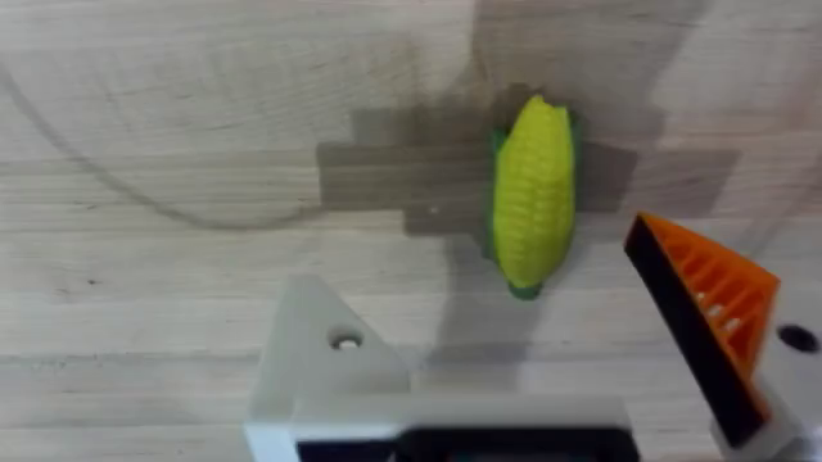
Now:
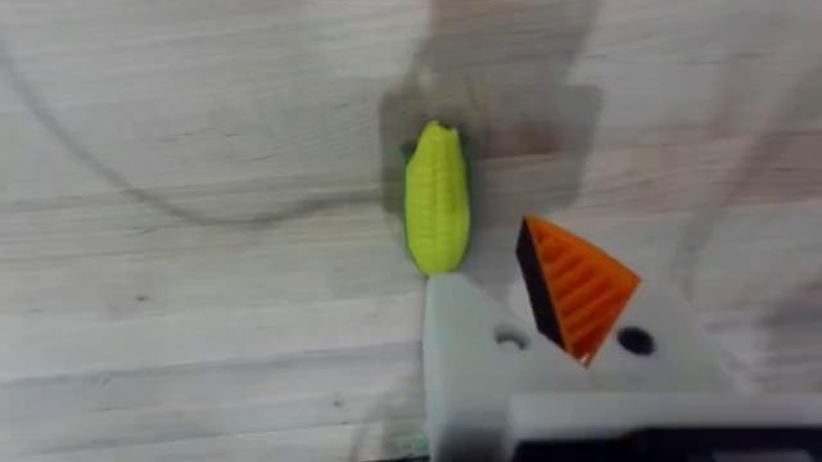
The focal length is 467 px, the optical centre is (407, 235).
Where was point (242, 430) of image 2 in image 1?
[212, 425]
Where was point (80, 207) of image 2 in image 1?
[12, 175]
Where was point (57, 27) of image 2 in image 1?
out of view
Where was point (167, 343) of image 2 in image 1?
[125, 331]
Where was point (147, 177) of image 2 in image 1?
[87, 144]
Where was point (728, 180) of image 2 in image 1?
[798, 183]
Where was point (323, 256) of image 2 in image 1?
[298, 246]
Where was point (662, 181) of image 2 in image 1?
[713, 180]
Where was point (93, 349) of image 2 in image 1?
[44, 333]
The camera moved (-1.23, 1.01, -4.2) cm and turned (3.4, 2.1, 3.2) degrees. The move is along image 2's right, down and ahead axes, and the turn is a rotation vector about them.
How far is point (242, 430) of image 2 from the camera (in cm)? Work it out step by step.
In image 1: (212, 425)
Lens distortion: small
Corrected for the turn = (212, 425) rotated by (-3.4, -2.1, -3.2) degrees = (198, 473)
Shift in x = 198 - 242 = -44 px
Pixels from centre = 198 - 407 = -209 px
Depth = (focal length · move right - pixels from centre · move ahead) / shift = (467 · (-1.23) - (-209) · (-4.2)) / (-44) = (-574.41 - 877.8) / (-44) = -1452.21 / (-44) = 33.0 cm
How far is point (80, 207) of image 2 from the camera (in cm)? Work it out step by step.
In image 1: (12, 175)
Lens distortion: small
Corrected for the turn = (12, 175) rotated by (-3.4, -2.1, -3.2) degrees = (-18, 225)
Shift in x = -18 - 80 = -98 px
Pixels from centre = -18 - 407 = -425 px
Depth = (focal length · move right - pixels from centre · move ahead) / shift = (467 · (-1.23) - (-425) · (-4.2)) / (-98) = (-574.41 - 1785) / (-98) = -2359.41 / (-98) = 24.1 cm
